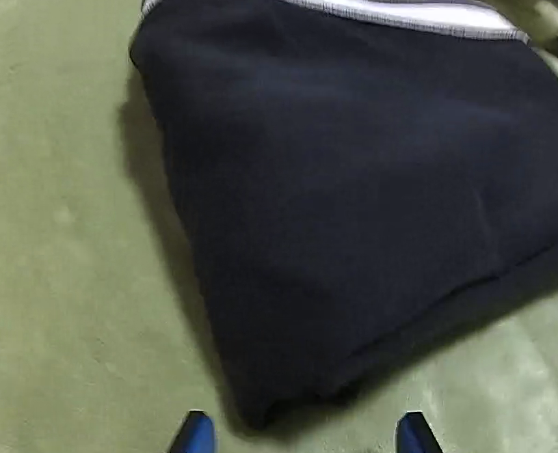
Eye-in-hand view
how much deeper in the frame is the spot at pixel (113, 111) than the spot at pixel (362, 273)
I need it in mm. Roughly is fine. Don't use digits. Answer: ninety-six millimetres
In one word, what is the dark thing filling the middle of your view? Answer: Clothing
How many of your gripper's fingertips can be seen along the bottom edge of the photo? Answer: Two fingertips can be seen.
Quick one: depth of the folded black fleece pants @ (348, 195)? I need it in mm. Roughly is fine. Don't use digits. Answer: one hundred forty-five millimetres
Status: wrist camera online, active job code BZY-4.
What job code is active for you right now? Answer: The active job code is BZY-4.
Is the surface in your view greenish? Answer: Yes, it is.
